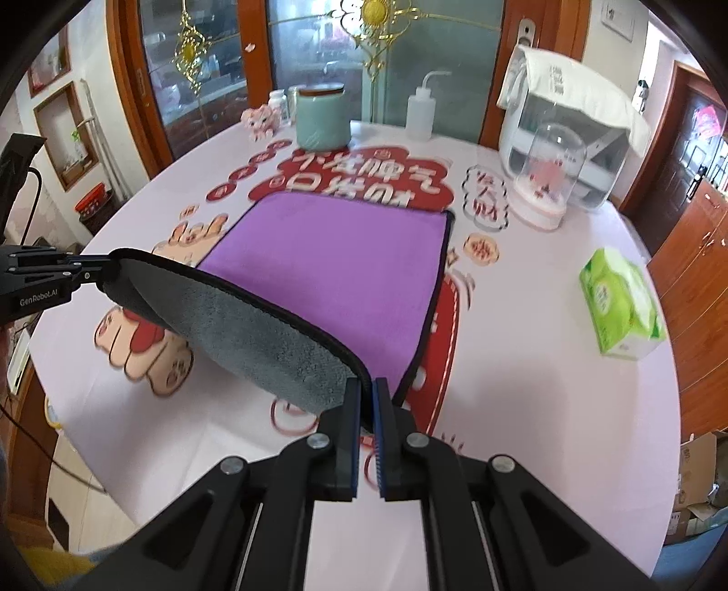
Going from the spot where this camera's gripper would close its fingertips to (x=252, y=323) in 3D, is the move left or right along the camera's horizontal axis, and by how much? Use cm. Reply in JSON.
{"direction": "left", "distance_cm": 6.6}

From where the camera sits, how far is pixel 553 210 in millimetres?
348

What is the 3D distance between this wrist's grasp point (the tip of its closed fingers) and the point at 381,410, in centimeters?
3.6

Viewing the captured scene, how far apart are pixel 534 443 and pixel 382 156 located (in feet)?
1.731

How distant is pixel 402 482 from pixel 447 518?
2.0 centimetres

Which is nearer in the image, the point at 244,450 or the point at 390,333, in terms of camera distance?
the point at 244,450

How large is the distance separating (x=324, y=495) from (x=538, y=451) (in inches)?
9.40

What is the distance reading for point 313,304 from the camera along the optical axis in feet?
0.928

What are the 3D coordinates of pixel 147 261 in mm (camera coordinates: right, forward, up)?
(-178, 174, 42)

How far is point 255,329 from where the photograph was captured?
5.90 inches

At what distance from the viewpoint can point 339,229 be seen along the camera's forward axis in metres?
0.347

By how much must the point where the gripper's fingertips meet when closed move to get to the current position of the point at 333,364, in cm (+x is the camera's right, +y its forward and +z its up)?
(-1.7, 0.6, 1.1)

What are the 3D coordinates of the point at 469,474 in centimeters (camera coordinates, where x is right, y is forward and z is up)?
(2.9, 6.5, -4.6)

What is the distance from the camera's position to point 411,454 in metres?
0.071

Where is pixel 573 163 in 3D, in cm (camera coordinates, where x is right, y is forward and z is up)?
(31.5, 28.7, 22.5)

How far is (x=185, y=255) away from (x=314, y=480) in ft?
1.251

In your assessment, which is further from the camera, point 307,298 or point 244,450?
point 307,298

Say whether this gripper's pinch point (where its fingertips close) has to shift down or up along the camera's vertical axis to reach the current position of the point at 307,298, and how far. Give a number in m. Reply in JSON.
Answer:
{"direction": "up", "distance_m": 0.052}

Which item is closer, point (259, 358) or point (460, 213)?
point (259, 358)

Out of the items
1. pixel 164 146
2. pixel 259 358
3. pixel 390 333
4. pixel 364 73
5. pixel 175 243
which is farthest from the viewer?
pixel 164 146

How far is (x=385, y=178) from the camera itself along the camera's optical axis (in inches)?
17.07

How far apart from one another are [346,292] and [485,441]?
7.99 inches

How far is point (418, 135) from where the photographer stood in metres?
0.533

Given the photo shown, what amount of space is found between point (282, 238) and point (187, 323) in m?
0.203

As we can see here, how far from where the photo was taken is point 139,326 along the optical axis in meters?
0.267

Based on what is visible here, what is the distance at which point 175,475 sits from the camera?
182 mm

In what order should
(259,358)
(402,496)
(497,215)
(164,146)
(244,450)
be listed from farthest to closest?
(164,146), (497,215), (244,450), (259,358), (402,496)
